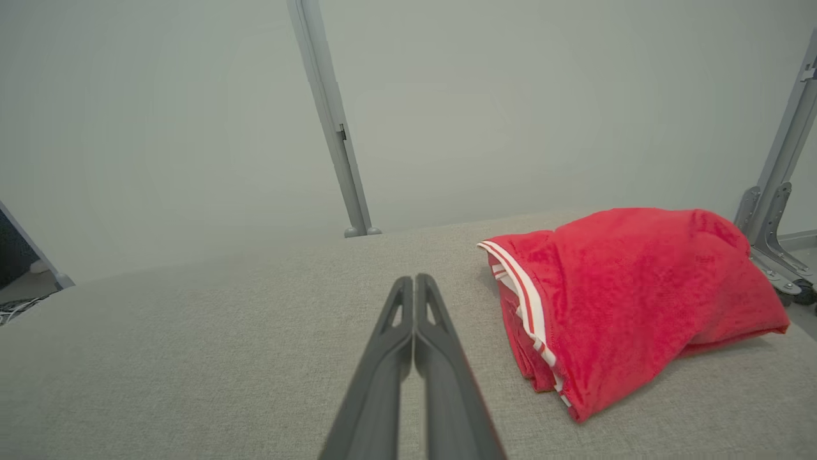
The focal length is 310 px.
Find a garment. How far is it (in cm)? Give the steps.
Location: (634, 288)
Edge pixels: (509, 341), (745, 237)
Size in pixels = √((745 - 509)² + (341 - 237)²) = 258 px
Physical size ≈ 21.7 cm
Depth = focal length · physical size / size in pixels = 310 · 21.7 / 258 = 26.1 cm
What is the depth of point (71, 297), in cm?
53.0
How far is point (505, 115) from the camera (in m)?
0.688
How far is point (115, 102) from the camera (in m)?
0.713
